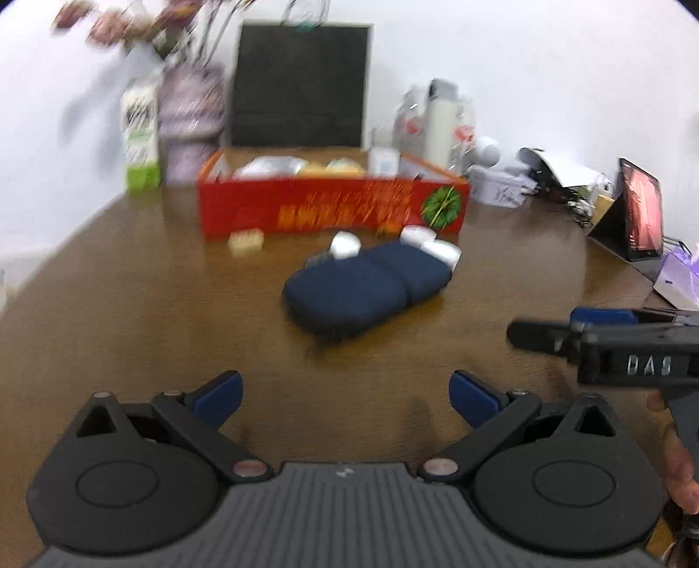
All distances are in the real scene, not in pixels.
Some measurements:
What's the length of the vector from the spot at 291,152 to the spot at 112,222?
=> 30.9 centimetres.
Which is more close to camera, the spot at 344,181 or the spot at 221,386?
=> The spot at 221,386.
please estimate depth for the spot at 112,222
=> 37.9 centimetres.
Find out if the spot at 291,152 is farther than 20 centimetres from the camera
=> Yep.
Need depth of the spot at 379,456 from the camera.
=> 14.4 centimetres.
